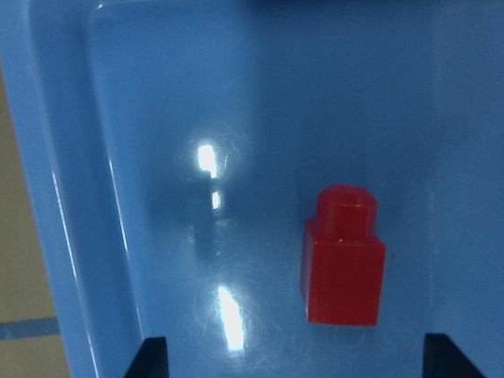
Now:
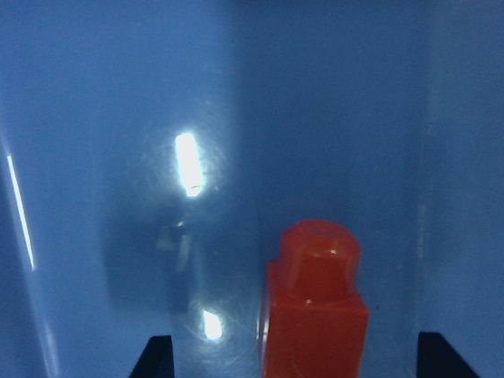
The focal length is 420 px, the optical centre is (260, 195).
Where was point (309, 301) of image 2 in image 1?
[340, 240]
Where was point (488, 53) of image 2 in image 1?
[466, 53]
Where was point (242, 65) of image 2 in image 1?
[283, 70]
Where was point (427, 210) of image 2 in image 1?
[428, 175]
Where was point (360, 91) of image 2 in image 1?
[371, 86]
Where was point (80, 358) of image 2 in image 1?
[161, 303]
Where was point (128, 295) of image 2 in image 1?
[198, 250]
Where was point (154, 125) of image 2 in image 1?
[218, 117]
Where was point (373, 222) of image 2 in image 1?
[386, 186]
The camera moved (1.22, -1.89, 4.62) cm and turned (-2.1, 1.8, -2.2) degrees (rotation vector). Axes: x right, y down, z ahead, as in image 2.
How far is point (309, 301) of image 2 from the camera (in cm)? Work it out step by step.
Same point in image 1: (340, 240)
Lens distortion: small
With the camera's turn undone = (340, 240) rotated by (2.1, -1.8, 2.2) degrees = (325, 227)
Parallax in y = 227 - 301 = -74 px
Pixels from centre = 227 - 195 = 32 px
Depth = (focal length · move down - pixels from centre · move ahead) / parallax = (420 · (-1.89) - 32 · 4.62) / (-74) = (-793.8 - 147.84) / (-74) = -941.64 / (-74) = 12.7 cm
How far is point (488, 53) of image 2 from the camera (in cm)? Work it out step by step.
Same point in image 1: (466, 53)
Lens distortion: small
With the camera's turn undone = (466, 53) rotated by (2.1, -1.8, 2.2) degrees = (458, 46)
Parallax in x = 458 - 488 = -30 px
Pixels from centre = 458 - 260 = 198 px
Depth = (focal length · move right - pixels from centre · move ahead) / parallax = (420 · 1.22 - 198 · 4.62) / (-30) = (512.4 - 914.76) / (-30) = -402.36 / (-30) = 13.4 cm
